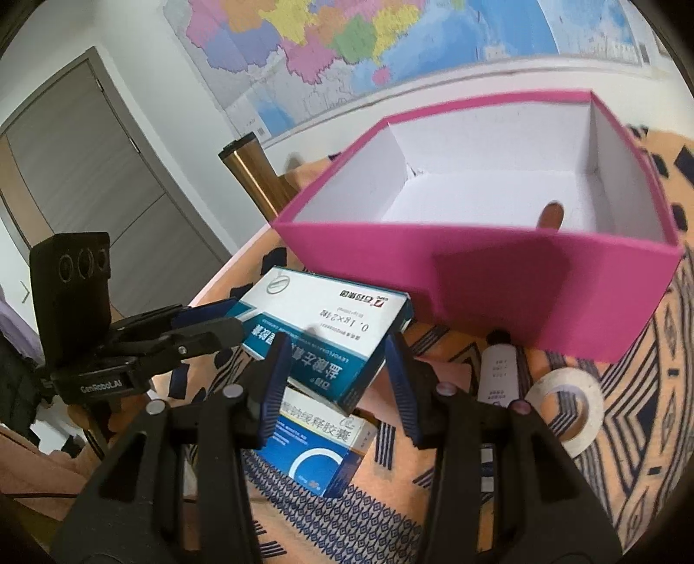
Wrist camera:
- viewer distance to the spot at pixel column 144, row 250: 1.06 m
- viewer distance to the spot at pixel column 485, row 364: 0.14 m
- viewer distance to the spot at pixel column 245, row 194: 0.91 m
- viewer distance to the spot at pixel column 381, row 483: 0.13 m
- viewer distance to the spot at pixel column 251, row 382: 0.08 m
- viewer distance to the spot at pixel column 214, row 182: 0.99 m
